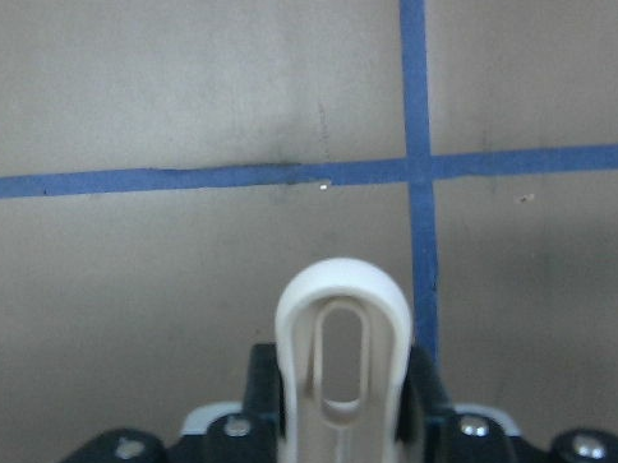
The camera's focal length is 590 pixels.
> In this picture, how far from the camera is the point at (142,260)? Measure in m.
About 0.265 metres
> Give me the range from the camera to the point at (266,356). Measure in m.
About 0.143 metres
> Give the depth of the point at (152,222) relative to the camera. Measure in m.
About 0.262 metres
> What distance is there between the point at (266,356) and the point at (456,74)? Measure in m.
About 0.150 metres
> How far away does the point at (456,74) sit from the point where this was shot? Measure in m.
About 0.238 metres
> What's the distance from my viewpoint to the point at (116,86)? Measure in m.
About 0.258 metres
> Determine whether the point at (381,129) is positioned at a distance of less than 0.3 metres from the camera.
Yes
